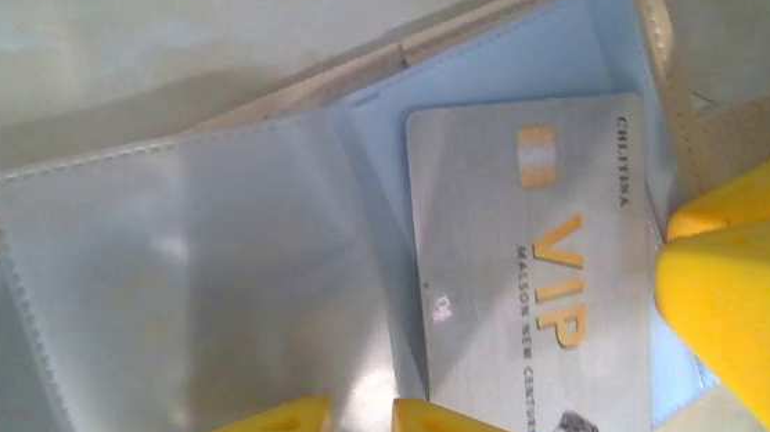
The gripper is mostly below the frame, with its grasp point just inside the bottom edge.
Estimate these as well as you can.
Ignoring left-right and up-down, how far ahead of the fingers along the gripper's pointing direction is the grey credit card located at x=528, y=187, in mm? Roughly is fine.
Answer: 27 mm.
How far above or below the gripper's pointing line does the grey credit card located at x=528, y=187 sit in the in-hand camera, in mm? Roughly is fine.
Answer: 33 mm up.
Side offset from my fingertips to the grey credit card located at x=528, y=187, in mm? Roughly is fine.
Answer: 31 mm to the right.
